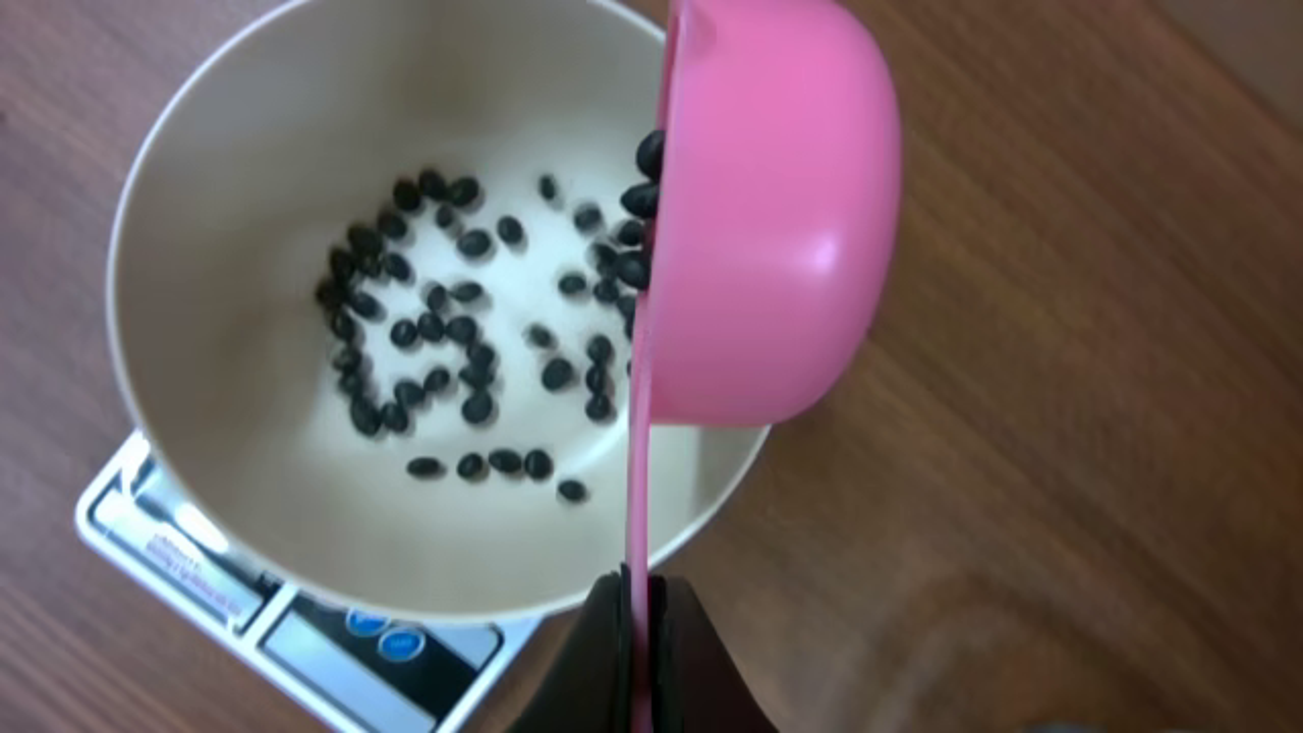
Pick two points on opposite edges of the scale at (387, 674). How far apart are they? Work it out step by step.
True size ≈ 15.4 cm
Opposite edges: (78, 508), (485, 695)
Apparent size = √((485 - 78)² + (695 - 508)²) = 448 px
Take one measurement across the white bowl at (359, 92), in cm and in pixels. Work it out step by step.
True size ≈ 14.0 cm
Opposite edges: (108, 279), (618, 318)
Apparent size = √((618 - 108)² + (318 - 279)²) = 511 px
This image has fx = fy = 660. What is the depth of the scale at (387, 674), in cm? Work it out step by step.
Distance = focal length × true size / apparent size = 660 × 15.4 / 448 = 22.7 cm
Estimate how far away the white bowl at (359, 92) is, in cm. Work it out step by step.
Distance = focal length × true size / apparent size = 660 × 14.0 / 511 = 18.1 cm
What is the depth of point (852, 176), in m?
0.091
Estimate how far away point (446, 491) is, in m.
0.212
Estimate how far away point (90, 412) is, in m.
0.242
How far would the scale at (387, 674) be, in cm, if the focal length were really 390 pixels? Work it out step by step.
Distance = focal length × true size / apparent size = 390 × 15.4 / 448 = 13.4 cm
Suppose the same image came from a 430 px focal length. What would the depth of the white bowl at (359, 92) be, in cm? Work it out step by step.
Distance = focal length × true size / apparent size = 430 × 14.0 / 511 = 11.8 cm
